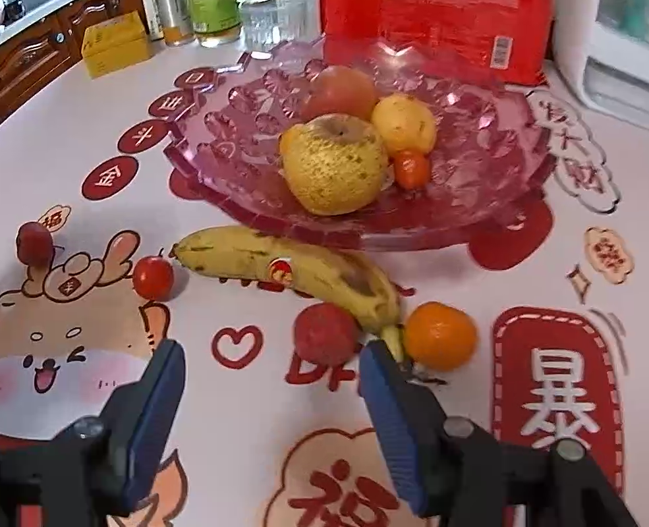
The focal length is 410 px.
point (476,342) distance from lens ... 7.7 in.
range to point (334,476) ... 7.1 in.
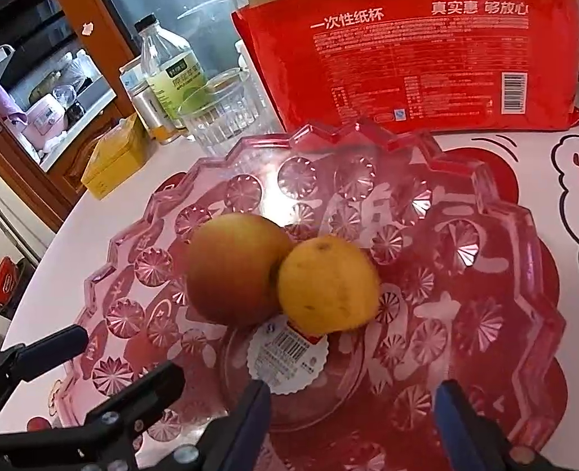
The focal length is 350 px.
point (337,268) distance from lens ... 6.4 in.
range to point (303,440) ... 6.4 in.
